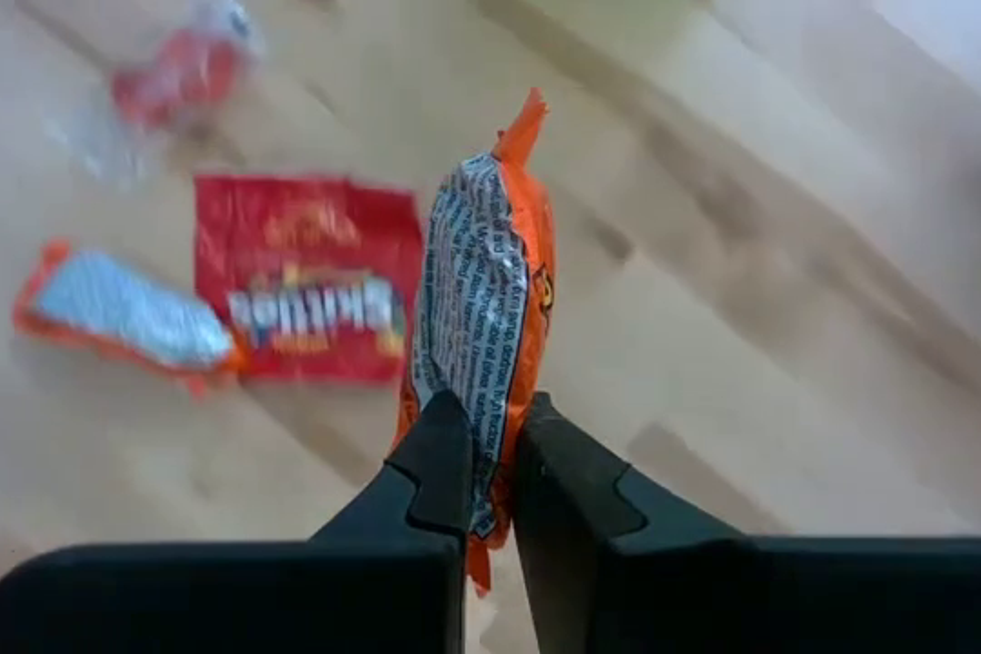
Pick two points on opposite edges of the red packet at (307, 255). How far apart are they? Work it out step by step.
Real size: about 7.1 cm
Edges: (306, 379), (309, 178)
Size in the image = sqrt((309 - 306)^2 + (379 - 178)^2) = 201 px
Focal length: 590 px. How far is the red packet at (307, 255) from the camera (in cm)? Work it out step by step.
Distance from the camera = focal length * real size / size in the image = 590 * 7.1 / 201 = 20.8 cm
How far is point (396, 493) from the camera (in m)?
0.068
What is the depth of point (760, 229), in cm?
21.8
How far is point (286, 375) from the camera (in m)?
0.204
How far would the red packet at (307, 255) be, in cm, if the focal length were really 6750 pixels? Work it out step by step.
Distance from the camera = focal length * real size / size in the image = 6750 * 7.1 / 201 = 238.4 cm
